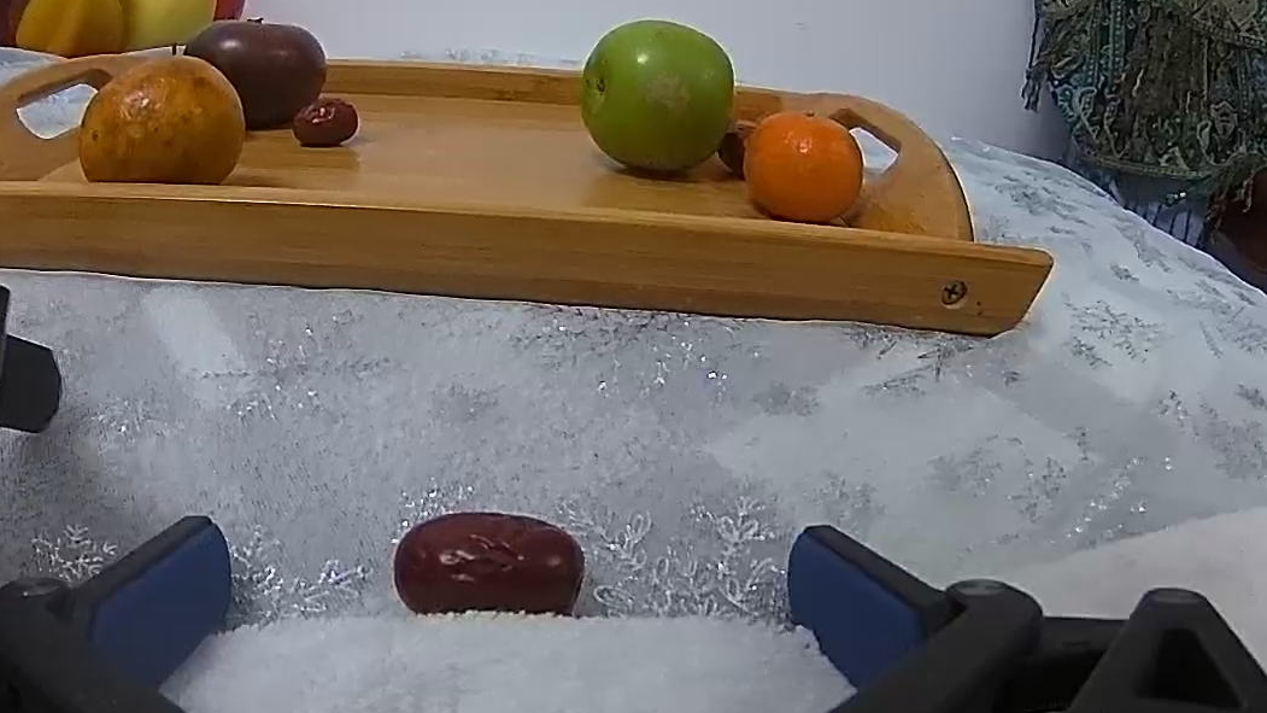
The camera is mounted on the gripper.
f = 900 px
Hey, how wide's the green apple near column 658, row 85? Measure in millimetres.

That'd be about 57mm.

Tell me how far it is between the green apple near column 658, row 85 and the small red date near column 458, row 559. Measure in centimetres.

Estimated: 21.6cm.

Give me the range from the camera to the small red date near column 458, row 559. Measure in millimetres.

Roughly 141mm from the viewpoint.

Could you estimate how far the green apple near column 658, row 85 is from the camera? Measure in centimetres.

30.9cm, roughly.

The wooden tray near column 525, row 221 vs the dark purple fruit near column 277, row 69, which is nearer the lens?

The wooden tray is closest.

